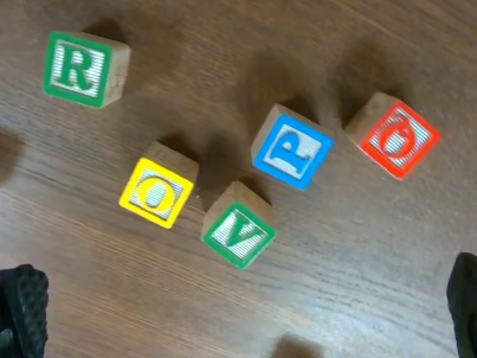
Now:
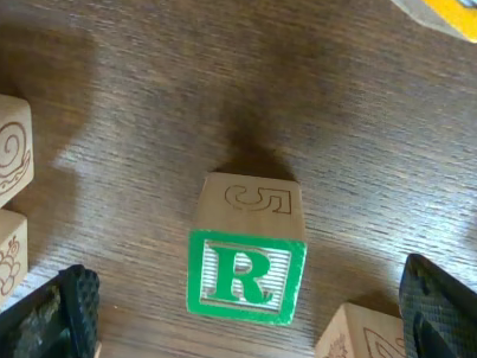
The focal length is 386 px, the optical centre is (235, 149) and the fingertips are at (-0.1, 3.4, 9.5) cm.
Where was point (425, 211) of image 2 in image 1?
[203, 77]
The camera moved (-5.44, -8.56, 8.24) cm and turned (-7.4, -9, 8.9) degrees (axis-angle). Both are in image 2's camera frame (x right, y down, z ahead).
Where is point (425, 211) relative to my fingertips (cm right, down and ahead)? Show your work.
Match in image 1: (203, 77)
Lens distortion: small
Without the rotation = (203, 77) rotated by (7.4, 9, -8.9) degrees = (248, 26)
Parallax in y = 26 - 211 = -185 px
Pixels from centre = 26 - 149 = -123 px
Depth = (focal length * move down - pixels from centre * move ahead) / parallax = (386 * (-8.56) - (-123) * 8.24) / (-185) = (-3304.16 - (-1013.52)) / (-185) = -2290.64 / (-185) = 12.4 cm
Right of the camera = (x - centre x) * depth / focal length = (425 - 235) * 12.4 / 386 = 6.1 cm
Down from the camera = (y - centre y) * depth / focal length = (211 - 149) * 12.4 / 386 = 2.0 cm
From the fingertips = (right, down, depth) - fingertips = (6.1, 2.0, 12.4) - (-0.1, 3.4, 9.5) = (6.2, -1.4, 2.9) cm
Between the fingers? no
